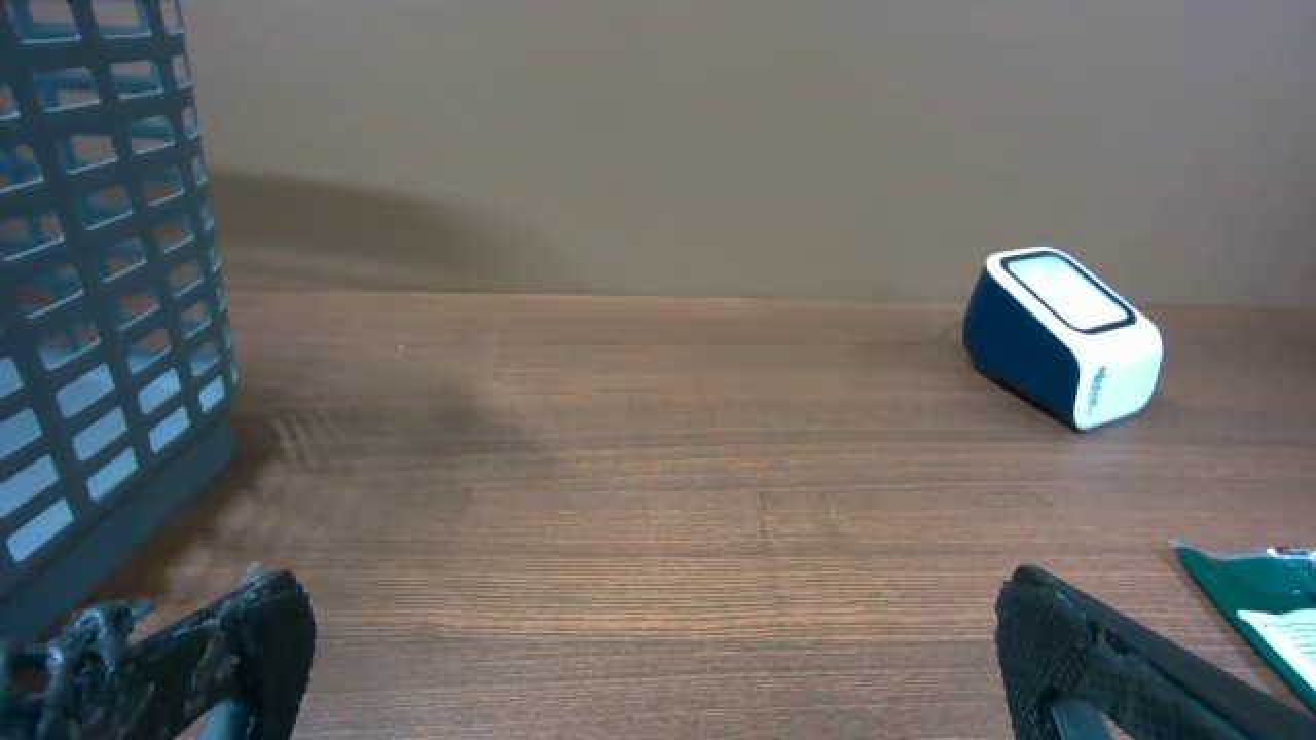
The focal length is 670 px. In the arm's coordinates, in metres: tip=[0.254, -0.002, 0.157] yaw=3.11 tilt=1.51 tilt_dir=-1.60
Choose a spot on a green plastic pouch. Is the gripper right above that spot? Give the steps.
Green plastic pouch: at (1259, 584)
Where the gripper would land: below the image
Error right in the image: about 0.307 m
Error up in the image: about 0.170 m
Image right, in the arm's axes = (cos(yaw), sin(yaw)) = (cos(3.11), sin(3.11)) = (-1.000, 0.032)
Image up, in the arm's axes = (-sin(yaw), cos(yaw)) = (-0.032, -1.000)
Move = error right * image right + error up * image up = 0.307 * (-1.000, 0.032) + 0.170 * (-0.032, -1.000) = (-0.312, -0.160) m
Goal = tip + move = (0.254, -0.002) + (-0.312, -0.160) = (-0.058, -0.162) m
Distance to move = sqrt((-0.312)^2 + (-0.160)^2) = 0.351 m
Lined up (within 0.02 m)? 0.351 >= 0.02, so no
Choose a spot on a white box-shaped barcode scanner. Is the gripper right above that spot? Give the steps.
White box-shaped barcode scanner: at (1062, 342)
Where the gripper would land: below the image
Error right in the image: about 0.267 m
Error up in the image: about 0.322 m
Image right, in the arm's axes = (cos(yaw), sin(yaw)) = (cos(3.11), sin(3.11)) = (-1.000, 0.032)
Image up, in the arm's axes = (-sin(yaw), cos(yaw)) = (-0.032, -1.000)
Move = error right * image right + error up * image up = 0.267 * (-1.000, 0.032) + 0.322 * (-0.032, -1.000) = (-0.277, -0.313) m
Goal = tip + move = (0.254, -0.002) + (-0.277, -0.313) = (-0.023, -0.315) m
Distance to move = sqrt((-0.277)^2 + (-0.313)^2) = 0.418 m
Lined up (within 0.02 m)? 0.418 >= 0.02, so no
